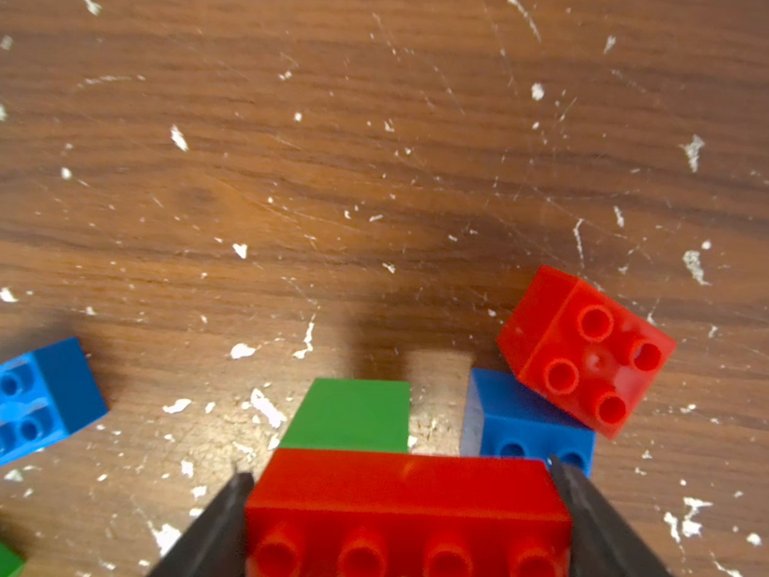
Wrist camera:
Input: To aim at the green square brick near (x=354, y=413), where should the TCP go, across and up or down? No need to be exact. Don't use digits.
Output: Left by one centimetre, then up by zero centimetres
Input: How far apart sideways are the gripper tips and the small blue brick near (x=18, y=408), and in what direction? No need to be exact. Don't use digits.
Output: Left by thirteen centimetres
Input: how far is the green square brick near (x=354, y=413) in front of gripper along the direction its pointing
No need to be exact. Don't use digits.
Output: Two centimetres
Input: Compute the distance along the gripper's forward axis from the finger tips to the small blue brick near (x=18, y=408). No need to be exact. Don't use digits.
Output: Five centimetres
